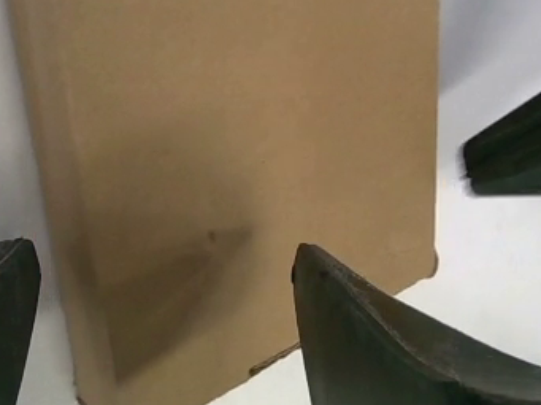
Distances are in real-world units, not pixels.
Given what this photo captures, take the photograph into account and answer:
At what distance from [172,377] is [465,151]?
0.13m

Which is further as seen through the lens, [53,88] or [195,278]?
[195,278]

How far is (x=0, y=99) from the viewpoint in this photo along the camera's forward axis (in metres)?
0.14

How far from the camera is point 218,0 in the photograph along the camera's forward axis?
0.14 meters

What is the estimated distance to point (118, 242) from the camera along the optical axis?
143 millimetres

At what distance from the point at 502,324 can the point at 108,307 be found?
0.897ft

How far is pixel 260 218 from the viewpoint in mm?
170

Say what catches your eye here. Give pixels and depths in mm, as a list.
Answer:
- paper box (224, 35): 149 mm

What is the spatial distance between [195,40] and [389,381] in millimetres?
92

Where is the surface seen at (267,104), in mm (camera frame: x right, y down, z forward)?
(-1, -26, 163)

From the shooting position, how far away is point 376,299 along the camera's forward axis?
108 millimetres

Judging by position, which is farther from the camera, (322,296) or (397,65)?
(397,65)

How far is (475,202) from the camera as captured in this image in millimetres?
309

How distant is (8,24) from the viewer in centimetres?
13.8

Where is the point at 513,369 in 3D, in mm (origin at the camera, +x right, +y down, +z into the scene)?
(29, 20, 81)

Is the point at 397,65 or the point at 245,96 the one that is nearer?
the point at 245,96

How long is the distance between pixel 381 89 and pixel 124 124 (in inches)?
3.44

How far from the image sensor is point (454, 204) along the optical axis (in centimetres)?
29.6
